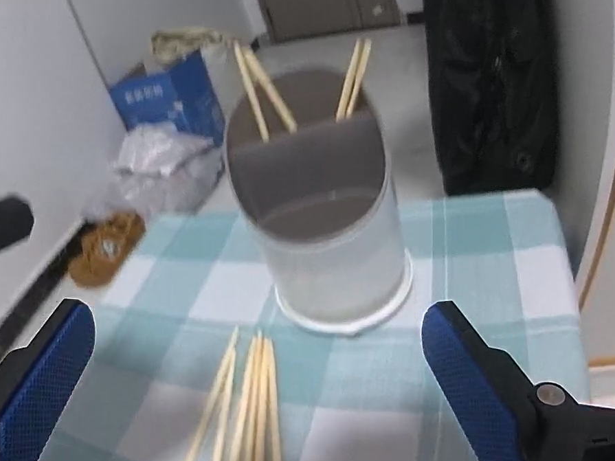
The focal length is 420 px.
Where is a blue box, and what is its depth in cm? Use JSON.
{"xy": [178, 96], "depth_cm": 136.8}
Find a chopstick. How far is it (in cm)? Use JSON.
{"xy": [231, 347], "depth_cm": 32.4}
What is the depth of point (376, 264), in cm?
27.2
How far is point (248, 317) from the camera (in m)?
0.349
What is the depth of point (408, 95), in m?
1.514
